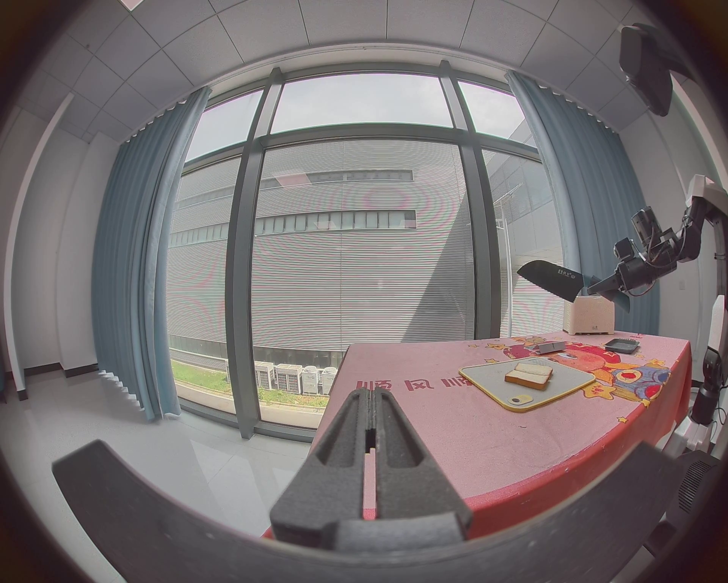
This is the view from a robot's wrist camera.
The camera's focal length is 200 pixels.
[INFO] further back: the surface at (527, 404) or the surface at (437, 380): The surface at (437, 380)
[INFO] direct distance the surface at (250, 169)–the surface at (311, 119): 0.600 m
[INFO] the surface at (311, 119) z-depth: 1.146 m
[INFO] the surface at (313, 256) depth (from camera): 1.135 m
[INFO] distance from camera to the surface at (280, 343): 1.136 m
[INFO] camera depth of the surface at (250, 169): 1.056 m
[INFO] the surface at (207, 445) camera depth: 0.764 m
